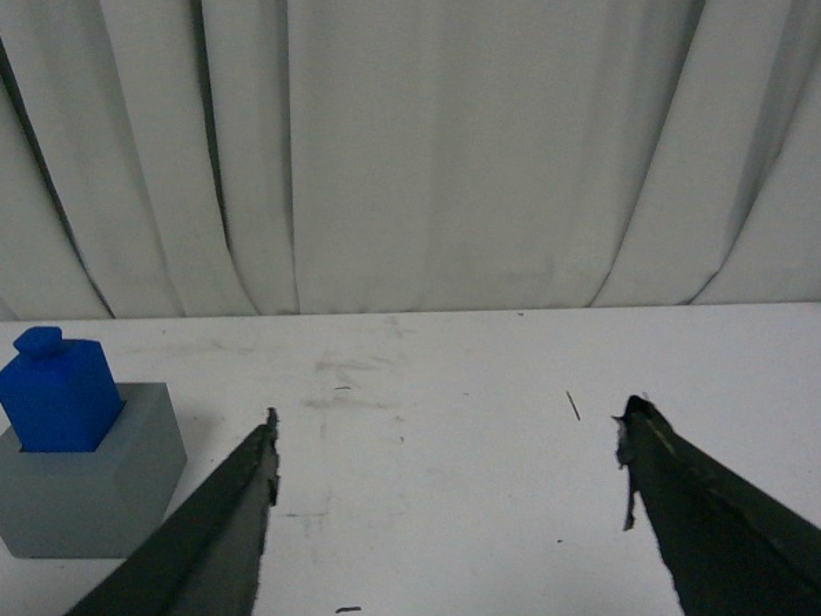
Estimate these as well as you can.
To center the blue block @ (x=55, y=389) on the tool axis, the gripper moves 19.5cm left and 12.7cm down.
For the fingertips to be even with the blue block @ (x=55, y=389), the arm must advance 16.8cm.
